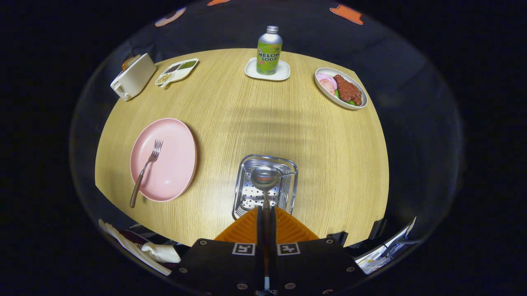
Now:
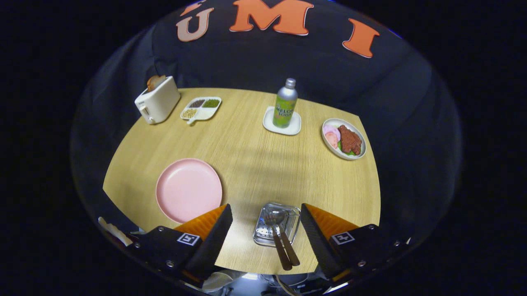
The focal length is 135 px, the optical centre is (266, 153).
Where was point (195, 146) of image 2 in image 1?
[169, 106]
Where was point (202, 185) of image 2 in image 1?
[175, 146]
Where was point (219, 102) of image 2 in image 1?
[196, 61]
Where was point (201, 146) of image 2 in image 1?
[175, 105]
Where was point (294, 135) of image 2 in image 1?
[282, 81]
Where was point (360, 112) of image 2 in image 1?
[356, 69]
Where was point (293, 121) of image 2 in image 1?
[281, 68]
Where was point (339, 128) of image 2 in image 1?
[334, 77]
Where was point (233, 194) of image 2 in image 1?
[211, 152]
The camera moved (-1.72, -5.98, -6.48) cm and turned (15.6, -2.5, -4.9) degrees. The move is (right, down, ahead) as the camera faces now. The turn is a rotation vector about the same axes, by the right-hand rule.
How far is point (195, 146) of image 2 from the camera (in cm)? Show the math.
Same point in image 1: (169, 106)
Lens distortion: too large to triangulate
Estimated depth: about 38.0 cm
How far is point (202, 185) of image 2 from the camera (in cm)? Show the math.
Same point in image 1: (175, 146)
Lens distortion: too large to triangulate
Estimated depth: about 30.8 cm
